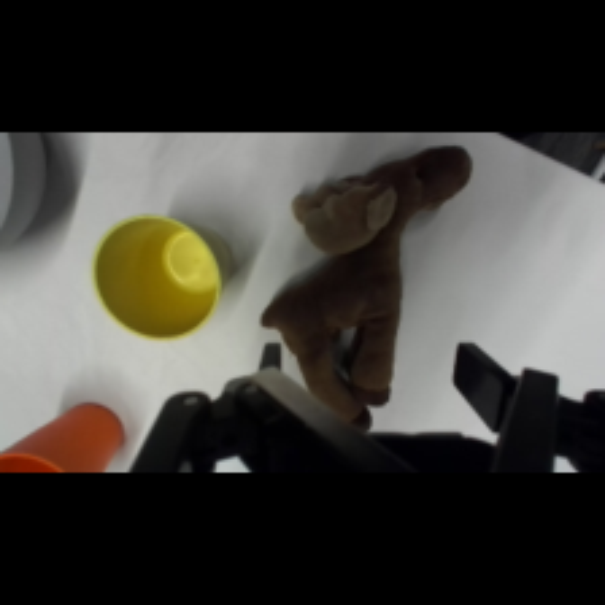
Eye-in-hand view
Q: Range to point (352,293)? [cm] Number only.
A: 22.6
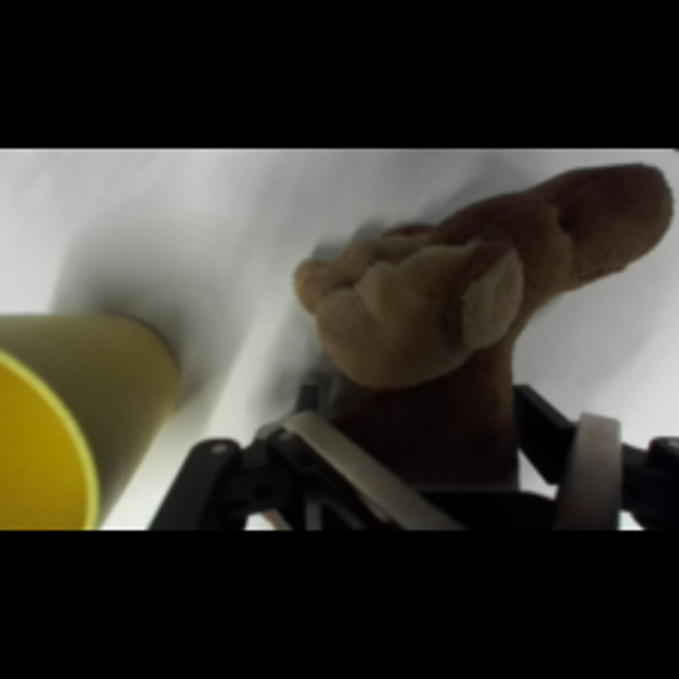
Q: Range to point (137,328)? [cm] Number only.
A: 14.3
